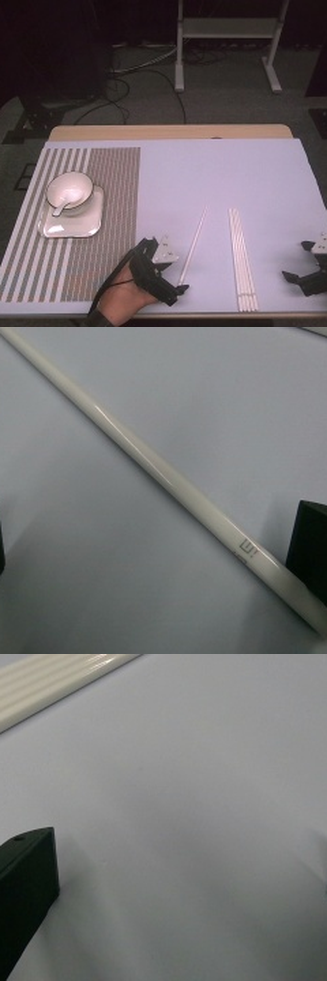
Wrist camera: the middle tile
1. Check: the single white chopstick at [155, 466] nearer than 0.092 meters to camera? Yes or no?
No
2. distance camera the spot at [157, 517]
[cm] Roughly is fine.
Estimated at 12 centimeters.
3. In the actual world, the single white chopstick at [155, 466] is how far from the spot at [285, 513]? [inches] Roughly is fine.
About 2 inches.
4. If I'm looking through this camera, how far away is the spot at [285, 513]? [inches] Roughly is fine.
5 inches, roughly.
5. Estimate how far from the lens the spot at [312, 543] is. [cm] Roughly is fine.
Somewhere near 9 centimeters.
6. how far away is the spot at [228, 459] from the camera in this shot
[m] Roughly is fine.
0.13 meters.
